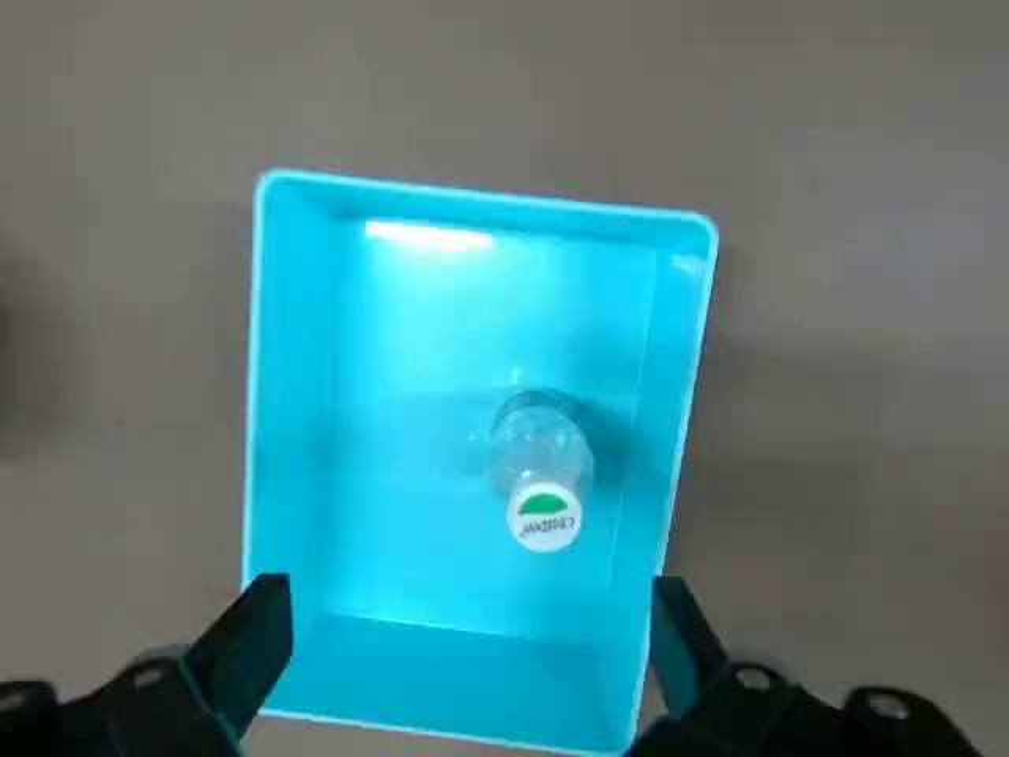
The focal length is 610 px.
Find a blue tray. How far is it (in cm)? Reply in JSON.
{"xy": [412, 306], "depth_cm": 42.2}
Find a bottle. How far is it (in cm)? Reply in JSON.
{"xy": [541, 453], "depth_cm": 28.3}
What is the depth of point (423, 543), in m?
0.453
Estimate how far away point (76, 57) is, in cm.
40.4
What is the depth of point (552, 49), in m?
0.390
